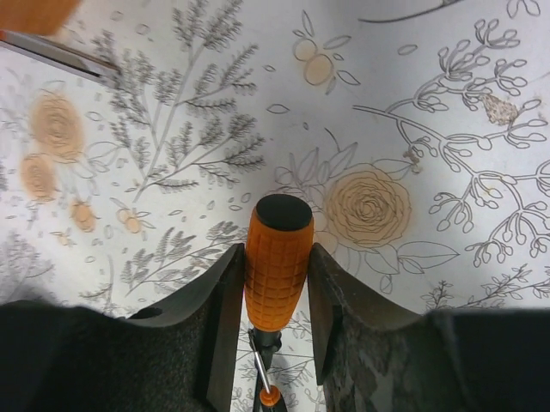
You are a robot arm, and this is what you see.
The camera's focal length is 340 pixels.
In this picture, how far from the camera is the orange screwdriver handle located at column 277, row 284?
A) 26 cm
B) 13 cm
B) 13 cm
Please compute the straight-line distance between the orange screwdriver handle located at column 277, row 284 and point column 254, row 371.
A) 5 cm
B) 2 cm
A) 5 cm
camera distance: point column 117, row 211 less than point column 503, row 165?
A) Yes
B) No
B) No
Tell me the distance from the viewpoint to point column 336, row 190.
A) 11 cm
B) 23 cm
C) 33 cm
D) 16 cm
D) 16 cm
